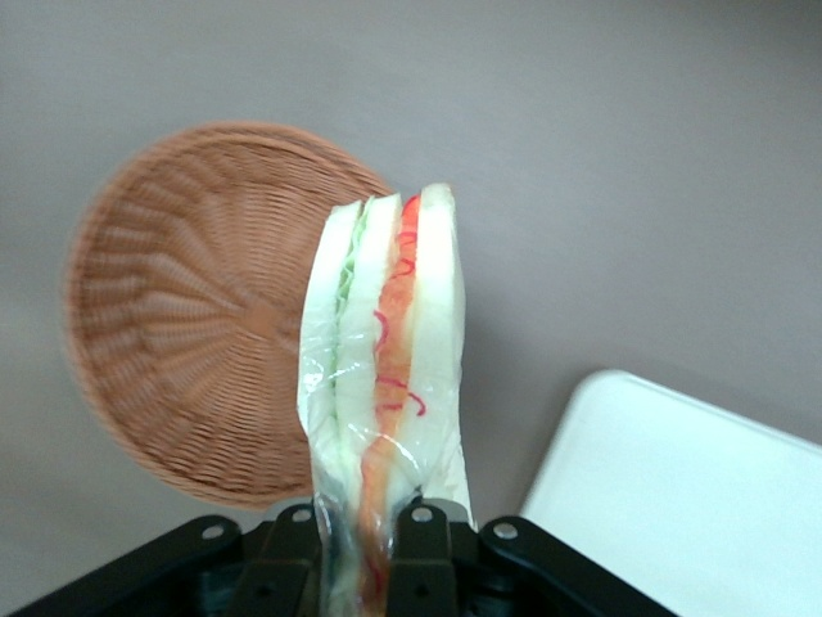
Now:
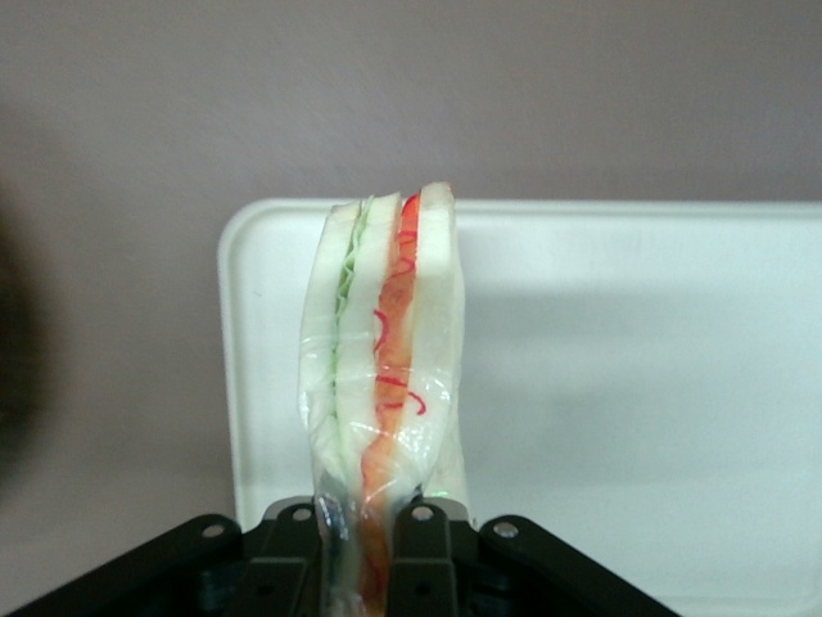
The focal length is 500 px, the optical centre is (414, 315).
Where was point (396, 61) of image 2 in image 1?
[736, 313]
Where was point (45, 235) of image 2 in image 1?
hidden
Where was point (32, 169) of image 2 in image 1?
[475, 288]
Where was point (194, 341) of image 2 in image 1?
[524, 431]
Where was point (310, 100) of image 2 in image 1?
[672, 316]
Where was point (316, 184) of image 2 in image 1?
[652, 366]
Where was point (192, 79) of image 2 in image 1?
[604, 274]
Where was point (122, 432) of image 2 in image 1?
hidden
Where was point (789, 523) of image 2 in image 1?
out of view
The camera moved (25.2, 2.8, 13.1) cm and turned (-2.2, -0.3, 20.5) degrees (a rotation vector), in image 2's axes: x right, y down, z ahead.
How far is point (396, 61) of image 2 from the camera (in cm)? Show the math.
Same point in image 1: (736, 313)
Lens distortion: small
Without the rotation = (736, 313) rotated by (2.2, 0.3, -20.5) degrees = (717, 180)
Disparity in x = 717 - 396 = 321 px
Pixels from centre = 717 - 414 = 303 px
Depth = (focal length * move right - pixels from centre * move ahead) / disparity = (500 * 25.2 - 303 * 13.1) / 321 = (12600 - 3969.3) / 321 = 8630.7 / 321 = 26.9 cm
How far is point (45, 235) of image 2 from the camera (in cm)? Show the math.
Same point in image 1: hidden, so can't triangulate
Estimated depth: about 28.3 cm
